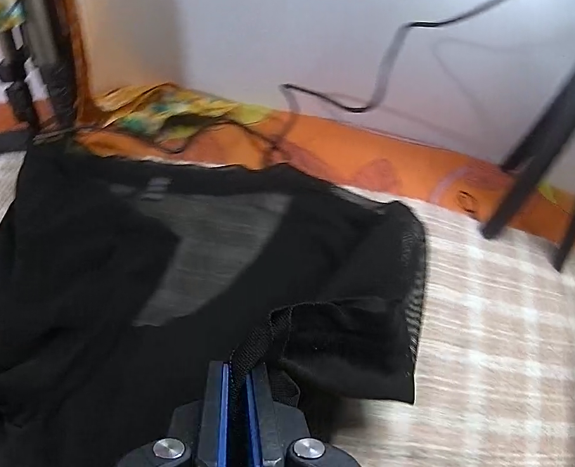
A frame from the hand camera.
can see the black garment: yes
